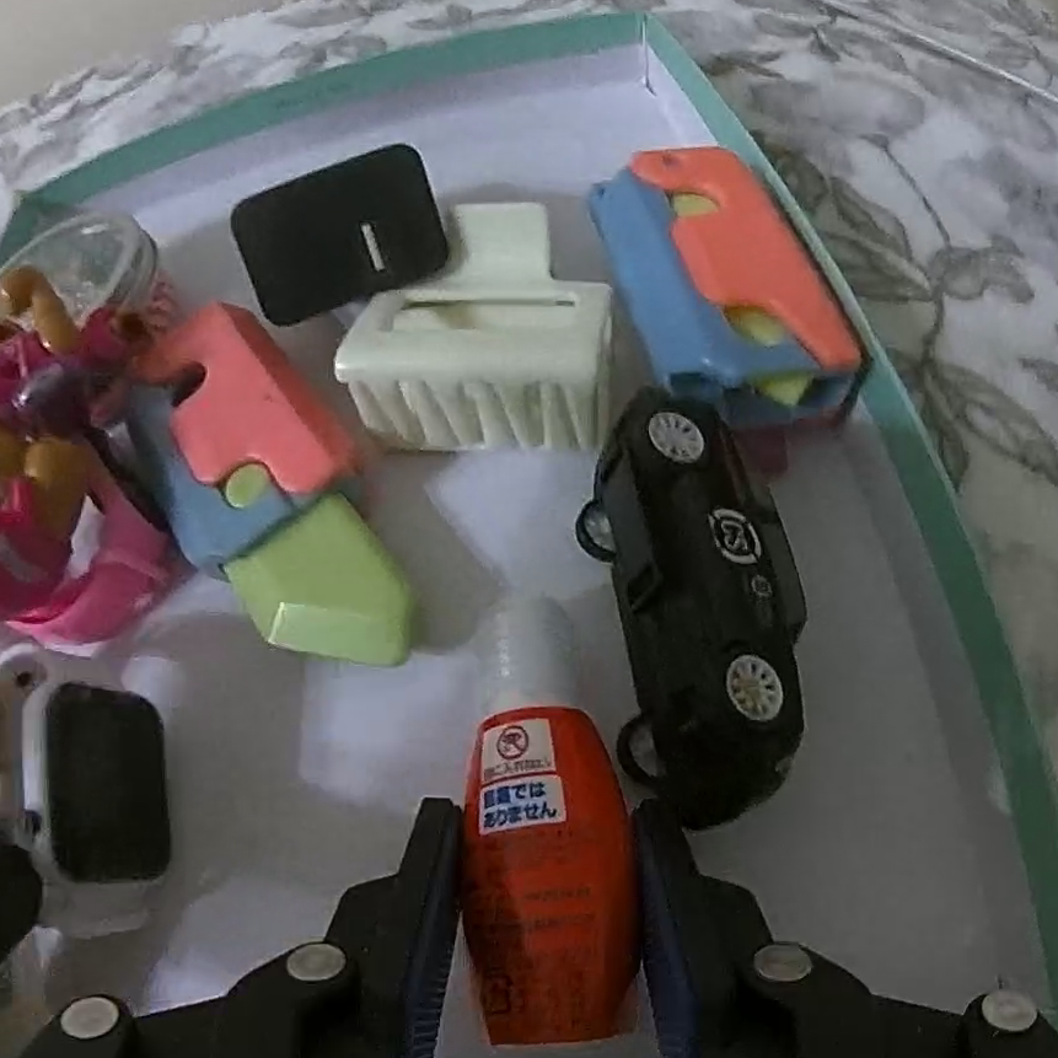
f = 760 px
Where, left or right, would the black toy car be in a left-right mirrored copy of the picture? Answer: Left.
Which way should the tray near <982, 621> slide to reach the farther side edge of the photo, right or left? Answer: Left.
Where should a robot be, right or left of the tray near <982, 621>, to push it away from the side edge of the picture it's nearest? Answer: Right.
